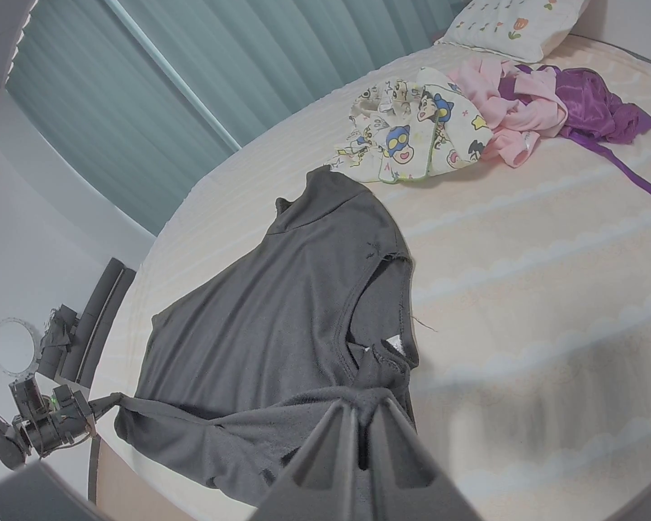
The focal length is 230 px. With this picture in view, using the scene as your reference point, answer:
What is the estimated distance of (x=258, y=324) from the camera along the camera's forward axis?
287mm

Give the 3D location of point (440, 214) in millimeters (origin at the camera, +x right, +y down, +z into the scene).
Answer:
(125, -52, 238)

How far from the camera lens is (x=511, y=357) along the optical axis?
0.415ft

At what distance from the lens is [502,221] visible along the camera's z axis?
0.623 feet

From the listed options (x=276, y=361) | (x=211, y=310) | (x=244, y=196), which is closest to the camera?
(x=276, y=361)

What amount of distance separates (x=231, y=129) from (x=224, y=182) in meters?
0.873

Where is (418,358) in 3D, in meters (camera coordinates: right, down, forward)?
(0.072, 0.077, 0.166)

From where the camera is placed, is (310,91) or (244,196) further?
(310,91)

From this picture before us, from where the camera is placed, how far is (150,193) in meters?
1.970

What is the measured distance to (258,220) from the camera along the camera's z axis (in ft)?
1.588

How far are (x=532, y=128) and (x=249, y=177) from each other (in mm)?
740

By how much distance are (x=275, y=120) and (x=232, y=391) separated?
1.660m

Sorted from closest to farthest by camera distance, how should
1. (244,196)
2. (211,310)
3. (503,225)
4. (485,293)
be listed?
(485,293) → (503,225) → (211,310) → (244,196)

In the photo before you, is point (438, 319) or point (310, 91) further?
point (310, 91)

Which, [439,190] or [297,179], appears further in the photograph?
[297,179]

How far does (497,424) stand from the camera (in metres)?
0.107

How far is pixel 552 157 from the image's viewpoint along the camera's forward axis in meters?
0.193

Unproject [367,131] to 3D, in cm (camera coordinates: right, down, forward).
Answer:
(6.6, -21.7, 36.4)

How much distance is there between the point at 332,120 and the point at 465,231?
625mm

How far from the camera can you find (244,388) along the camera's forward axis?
0.240 metres

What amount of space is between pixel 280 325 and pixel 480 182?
0.946 ft

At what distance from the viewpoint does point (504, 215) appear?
193 mm

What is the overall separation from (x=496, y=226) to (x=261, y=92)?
5.391ft
